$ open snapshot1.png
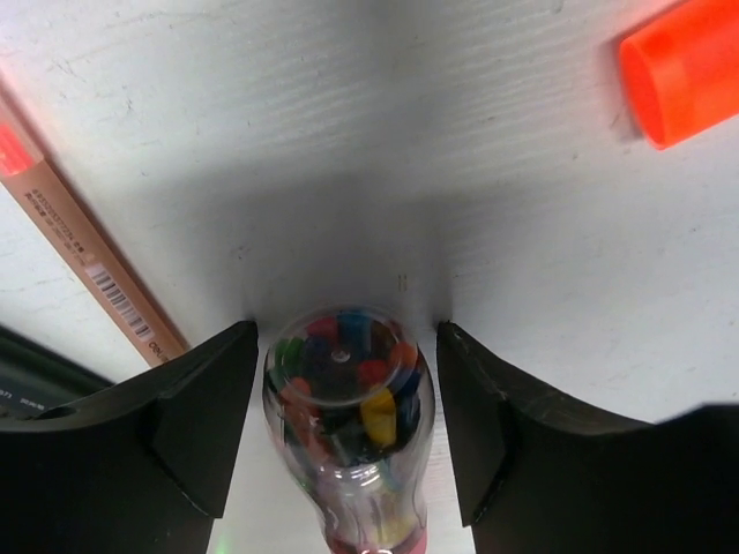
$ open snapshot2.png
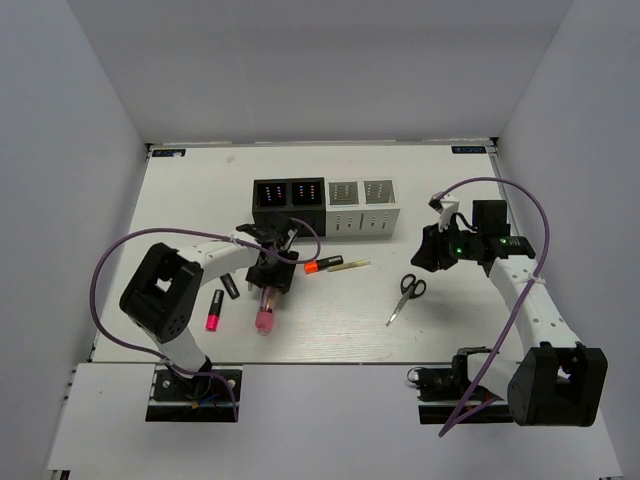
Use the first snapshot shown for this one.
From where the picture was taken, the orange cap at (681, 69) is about 9 cm away.
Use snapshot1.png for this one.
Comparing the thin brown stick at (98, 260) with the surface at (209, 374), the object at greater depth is the thin brown stick at (98, 260).
